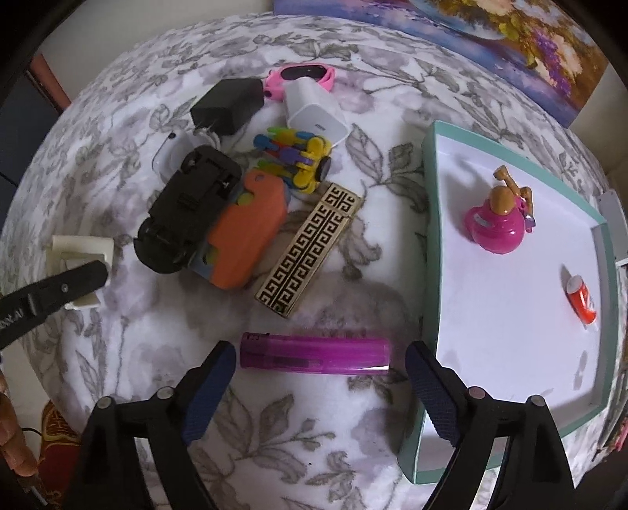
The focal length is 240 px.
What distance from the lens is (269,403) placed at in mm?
121

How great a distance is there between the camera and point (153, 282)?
13.5 centimetres

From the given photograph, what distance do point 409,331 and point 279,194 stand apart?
0.106 m

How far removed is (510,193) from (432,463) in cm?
17.9

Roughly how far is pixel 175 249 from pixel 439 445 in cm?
19.5

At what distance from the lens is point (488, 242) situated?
117 mm

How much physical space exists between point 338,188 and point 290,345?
0.296ft

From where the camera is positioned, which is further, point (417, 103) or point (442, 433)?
point (417, 103)

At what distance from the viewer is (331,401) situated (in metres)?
0.122

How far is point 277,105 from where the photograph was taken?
0.543ft

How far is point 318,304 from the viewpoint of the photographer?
134 millimetres

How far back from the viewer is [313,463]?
113 millimetres

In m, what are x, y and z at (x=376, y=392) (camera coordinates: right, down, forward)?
(0.033, 0.066, 0.123)

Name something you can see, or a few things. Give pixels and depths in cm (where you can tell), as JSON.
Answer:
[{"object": "purple lighter", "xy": [314, 355], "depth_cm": 11.7}, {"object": "teal-rimmed white tray", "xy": [432, 243], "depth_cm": 12.4}, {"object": "small red can", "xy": [581, 300]}, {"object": "pink figure toy", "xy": [497, 226], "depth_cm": 10.9}]

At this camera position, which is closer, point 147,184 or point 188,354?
point 188,354

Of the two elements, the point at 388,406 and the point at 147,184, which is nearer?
the point at 388,406

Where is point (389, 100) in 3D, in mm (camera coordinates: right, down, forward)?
(64, -157, 167)

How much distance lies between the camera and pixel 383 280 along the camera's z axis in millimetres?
136
